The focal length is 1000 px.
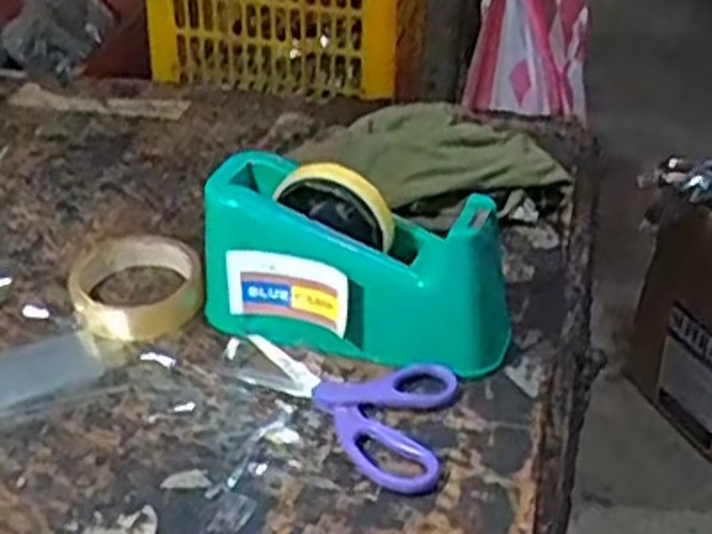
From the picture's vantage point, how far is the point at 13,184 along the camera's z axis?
81.2 centimetres

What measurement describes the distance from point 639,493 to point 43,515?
3.626 ft

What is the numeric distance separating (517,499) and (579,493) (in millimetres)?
939

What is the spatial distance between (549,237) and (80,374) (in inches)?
13.27

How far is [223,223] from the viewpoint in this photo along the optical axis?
618mm

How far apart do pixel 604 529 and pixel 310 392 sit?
3.071 feet

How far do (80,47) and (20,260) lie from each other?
1.521ft

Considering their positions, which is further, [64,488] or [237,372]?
[237,372]

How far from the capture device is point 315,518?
544 mm

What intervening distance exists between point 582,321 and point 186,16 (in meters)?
0.555

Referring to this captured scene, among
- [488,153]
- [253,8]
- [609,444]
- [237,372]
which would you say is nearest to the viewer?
[237,372]

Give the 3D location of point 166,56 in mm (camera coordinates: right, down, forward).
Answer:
(-198, -220, 1047)

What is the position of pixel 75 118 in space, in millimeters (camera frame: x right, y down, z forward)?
(-246, -130, 880)

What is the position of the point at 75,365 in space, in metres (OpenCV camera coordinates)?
(-0.181, 0.064, 0.646)

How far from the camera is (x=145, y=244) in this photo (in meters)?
0.717

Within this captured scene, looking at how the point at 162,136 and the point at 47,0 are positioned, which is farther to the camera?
the point at 47,0

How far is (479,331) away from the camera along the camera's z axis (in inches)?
23.84

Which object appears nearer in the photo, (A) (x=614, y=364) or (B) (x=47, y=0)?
(B) (x=47, y=0)

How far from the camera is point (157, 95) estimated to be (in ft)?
2.983

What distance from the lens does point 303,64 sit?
1.009m

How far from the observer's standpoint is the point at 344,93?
3.334 feet

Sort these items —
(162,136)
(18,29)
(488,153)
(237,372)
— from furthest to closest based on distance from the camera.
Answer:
(18,29), (162,136), (488,153), (237,372)

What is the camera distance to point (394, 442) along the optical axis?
58.0cm
